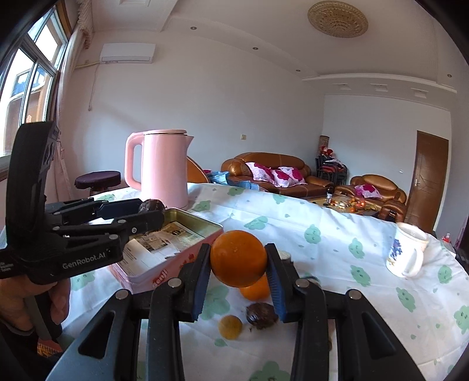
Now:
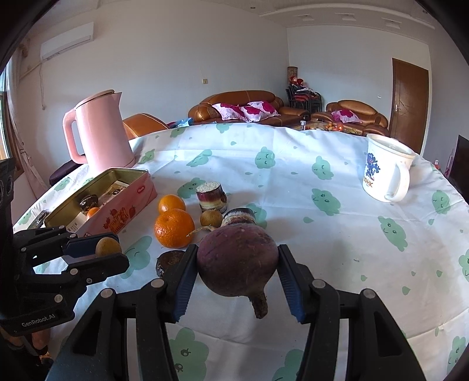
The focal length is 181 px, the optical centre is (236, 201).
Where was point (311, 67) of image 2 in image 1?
[341, 139]
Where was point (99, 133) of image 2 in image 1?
[165, 169]
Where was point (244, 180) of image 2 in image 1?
[298, 251]
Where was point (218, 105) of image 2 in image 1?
[252, 163]
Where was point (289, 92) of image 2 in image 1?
[318, 162]
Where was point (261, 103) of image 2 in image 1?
[291, 169]
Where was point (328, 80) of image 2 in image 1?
[356, 153]
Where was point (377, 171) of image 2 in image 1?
[399, 253]
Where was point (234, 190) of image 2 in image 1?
[293, 259]
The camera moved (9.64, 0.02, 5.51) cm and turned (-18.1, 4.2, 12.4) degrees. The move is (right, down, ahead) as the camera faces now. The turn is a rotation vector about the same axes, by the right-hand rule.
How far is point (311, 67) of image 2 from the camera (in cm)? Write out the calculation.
In image 1: (341, 139)
Lens distortion: too large to triangulate
Estimated depth ≈ 308.8 cm
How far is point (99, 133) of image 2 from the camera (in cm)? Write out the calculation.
In image 1: (165, 169)
Lens distortion: too large to triangulate
Estimated depth ≈ 32.2 cm
